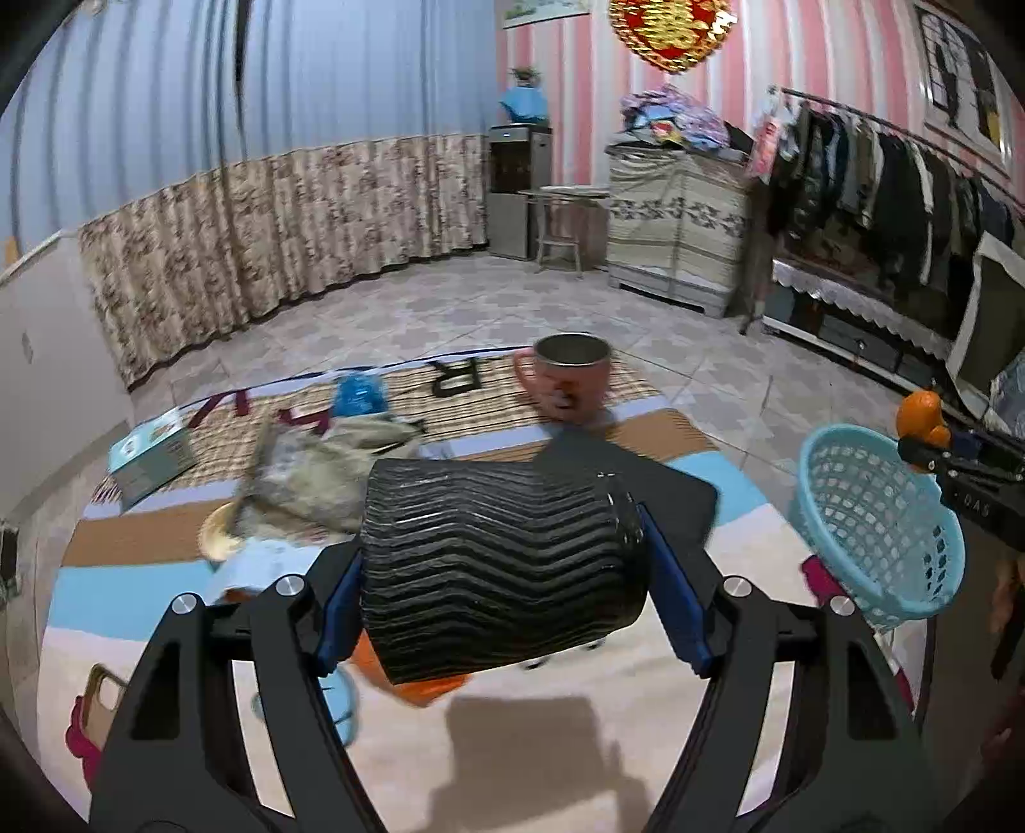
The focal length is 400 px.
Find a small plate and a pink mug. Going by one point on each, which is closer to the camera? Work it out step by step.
Small plate: pixel (218, 532), depth: about 25.5 cm
Pink mug: pixel (567, 379), depth: about 35.2 cm
Comparison: 25.5 < 35.2
Answer: small plate
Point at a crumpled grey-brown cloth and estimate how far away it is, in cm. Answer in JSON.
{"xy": [321, 468], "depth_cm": 26.7}
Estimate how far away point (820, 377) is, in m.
1.427
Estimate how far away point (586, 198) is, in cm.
234.3
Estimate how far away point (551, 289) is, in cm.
220.1
